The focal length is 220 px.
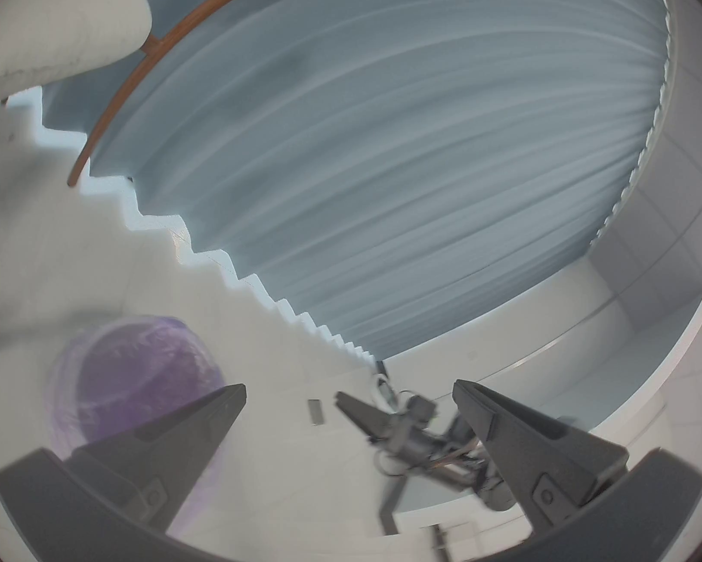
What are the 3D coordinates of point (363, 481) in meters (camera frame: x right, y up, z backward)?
(0.071, -1.041, -0.924)

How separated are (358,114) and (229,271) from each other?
722 millimetres

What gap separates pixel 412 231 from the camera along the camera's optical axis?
2.819 ft

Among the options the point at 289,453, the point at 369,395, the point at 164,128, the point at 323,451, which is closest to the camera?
the point at 164,128

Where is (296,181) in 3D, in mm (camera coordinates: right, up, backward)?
(-146, 269, -562)

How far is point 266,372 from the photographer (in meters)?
0.759

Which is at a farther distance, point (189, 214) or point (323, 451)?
point (323, 451)

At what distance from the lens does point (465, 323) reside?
2.117 m

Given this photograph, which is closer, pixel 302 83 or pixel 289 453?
pixel 302 83

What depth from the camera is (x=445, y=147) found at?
0.629 metres

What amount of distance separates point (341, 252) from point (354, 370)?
1.068 metres

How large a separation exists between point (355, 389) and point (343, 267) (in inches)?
37.75

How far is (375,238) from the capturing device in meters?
0.849

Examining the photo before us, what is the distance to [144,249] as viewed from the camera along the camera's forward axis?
480 millimetres

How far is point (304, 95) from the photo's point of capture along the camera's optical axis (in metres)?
0.388

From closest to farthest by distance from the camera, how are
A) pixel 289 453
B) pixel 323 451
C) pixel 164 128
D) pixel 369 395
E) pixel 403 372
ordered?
pixel 164 128 → pixel 289 453 → pixel 323 451 → pixel 369 395 → pixel 403 372

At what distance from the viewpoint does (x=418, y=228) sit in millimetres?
855

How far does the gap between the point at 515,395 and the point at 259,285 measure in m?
2.401

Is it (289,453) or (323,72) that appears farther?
(289,453)

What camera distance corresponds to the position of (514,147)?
2.056 feet

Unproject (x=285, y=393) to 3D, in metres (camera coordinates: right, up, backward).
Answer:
(-0.251, -0.435, -0.788)

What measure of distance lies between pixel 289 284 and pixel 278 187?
0.481 m

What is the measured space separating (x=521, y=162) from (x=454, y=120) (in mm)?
420
